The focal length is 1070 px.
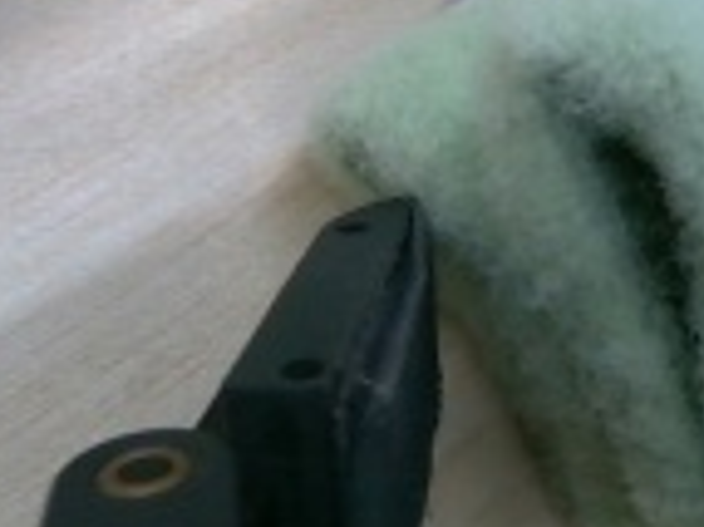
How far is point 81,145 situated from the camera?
4.32 inches

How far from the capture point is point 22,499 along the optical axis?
9.9 cm

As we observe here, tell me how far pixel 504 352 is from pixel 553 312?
0.063ft

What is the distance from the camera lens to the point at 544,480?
0.373ft

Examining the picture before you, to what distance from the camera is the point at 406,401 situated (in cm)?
7.9

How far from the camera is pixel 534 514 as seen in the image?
112 millimetres

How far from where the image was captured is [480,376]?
0.376 feet

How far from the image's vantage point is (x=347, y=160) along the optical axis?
11.6 cm

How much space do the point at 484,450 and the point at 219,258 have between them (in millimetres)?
33

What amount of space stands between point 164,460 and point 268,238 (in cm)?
4.6

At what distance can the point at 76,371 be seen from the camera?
10.3 centimetres

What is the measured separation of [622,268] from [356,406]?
0.029m

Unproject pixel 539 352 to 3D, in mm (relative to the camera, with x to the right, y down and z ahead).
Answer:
(17, 8, 93)

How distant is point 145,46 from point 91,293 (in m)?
0.027

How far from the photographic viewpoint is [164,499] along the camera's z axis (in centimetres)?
6.5

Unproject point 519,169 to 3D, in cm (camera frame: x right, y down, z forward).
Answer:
(1.4, -0.8, 8.7)

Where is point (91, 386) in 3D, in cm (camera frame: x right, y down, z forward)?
(-2.2, 1.1, 10.3)
